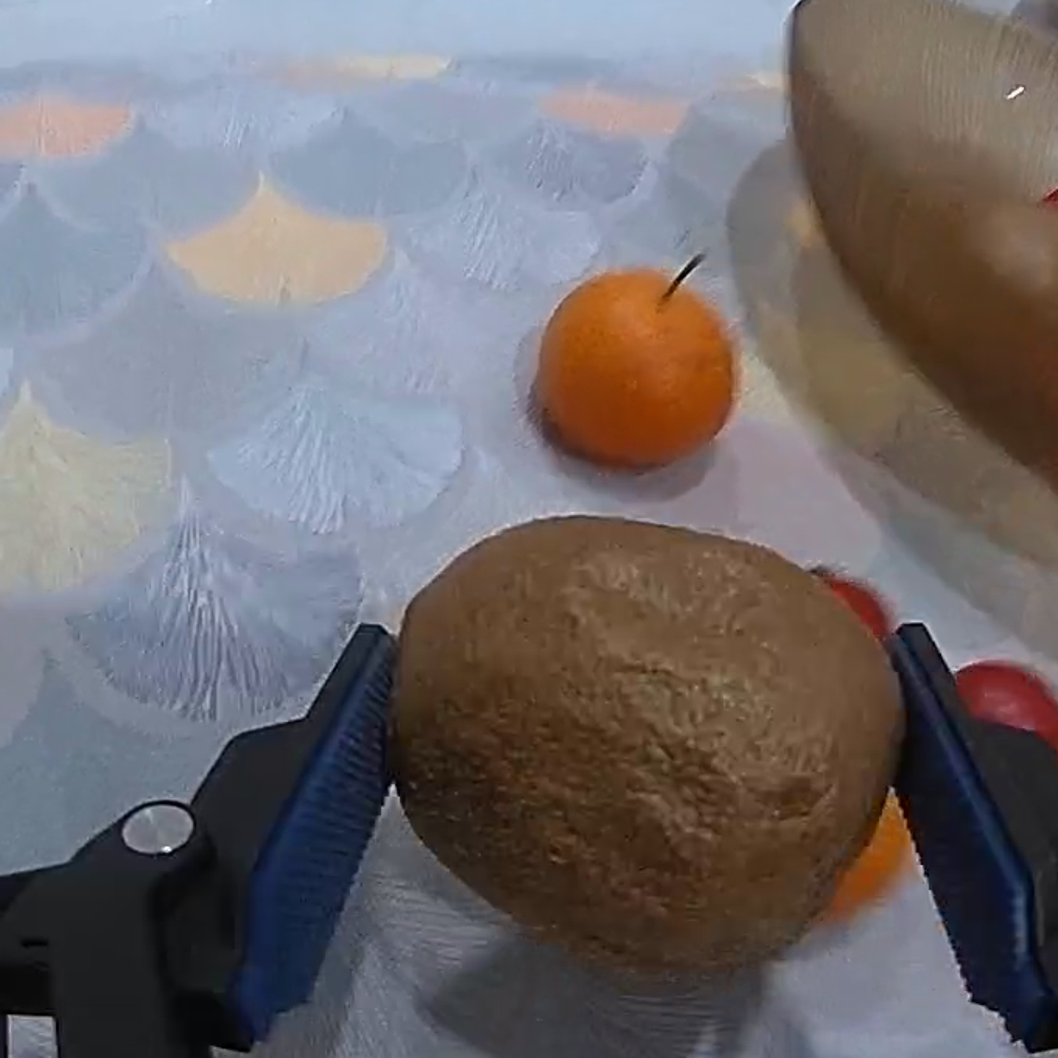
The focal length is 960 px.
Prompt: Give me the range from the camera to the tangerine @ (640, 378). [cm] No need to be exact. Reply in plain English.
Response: The estimated depth of the tangerine @ (640, 378) from the camera is 20cm.

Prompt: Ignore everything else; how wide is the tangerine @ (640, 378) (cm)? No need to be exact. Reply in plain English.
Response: The real width of the tangerine @ (640, 378) is roughly 4cm.

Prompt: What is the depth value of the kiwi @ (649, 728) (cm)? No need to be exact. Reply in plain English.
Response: The z-distance from the camera to the kiwi @ (649, 728) is 9cm.

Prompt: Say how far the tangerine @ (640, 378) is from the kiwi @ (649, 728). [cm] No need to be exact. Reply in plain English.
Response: The real-world distance between the tangerine @ (640, 378) and the kiwi @ (649, 728) is approximately 12cm.

